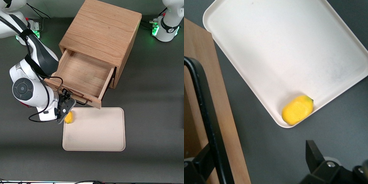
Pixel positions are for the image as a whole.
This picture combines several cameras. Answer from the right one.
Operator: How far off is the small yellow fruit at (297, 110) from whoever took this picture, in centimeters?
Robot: 32.8
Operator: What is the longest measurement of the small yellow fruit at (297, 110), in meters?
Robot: 0.081
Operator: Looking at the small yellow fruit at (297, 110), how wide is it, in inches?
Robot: 1.9
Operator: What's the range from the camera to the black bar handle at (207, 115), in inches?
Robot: 4.6
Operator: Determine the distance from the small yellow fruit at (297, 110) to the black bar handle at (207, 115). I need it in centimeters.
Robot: 23.9
